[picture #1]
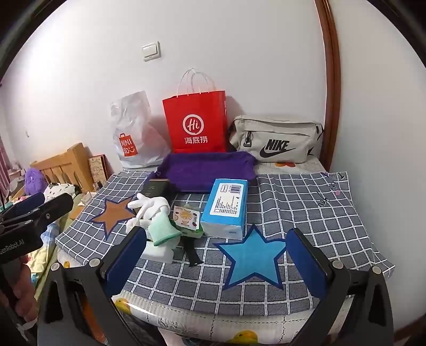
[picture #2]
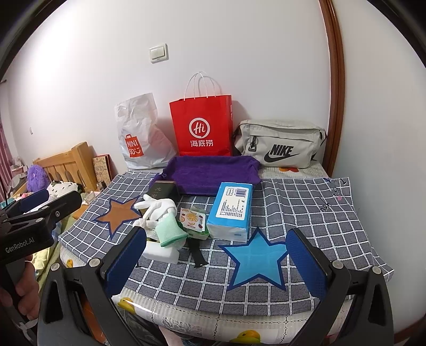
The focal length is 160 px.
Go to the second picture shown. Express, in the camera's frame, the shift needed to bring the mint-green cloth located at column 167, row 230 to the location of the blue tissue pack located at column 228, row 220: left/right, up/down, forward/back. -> Right by 4.9 in, then up by 0.5 in, then forward by 1.5 in.
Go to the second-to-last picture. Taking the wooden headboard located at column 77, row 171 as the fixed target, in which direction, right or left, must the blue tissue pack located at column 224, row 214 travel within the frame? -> Left.
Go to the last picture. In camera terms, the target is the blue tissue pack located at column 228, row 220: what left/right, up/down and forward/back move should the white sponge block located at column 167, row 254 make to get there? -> Right by 4.8 in, then up by 2.3 in, then forward by 2.2 in.
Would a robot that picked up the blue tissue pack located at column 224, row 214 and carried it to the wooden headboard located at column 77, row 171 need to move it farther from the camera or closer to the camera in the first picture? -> Farther.
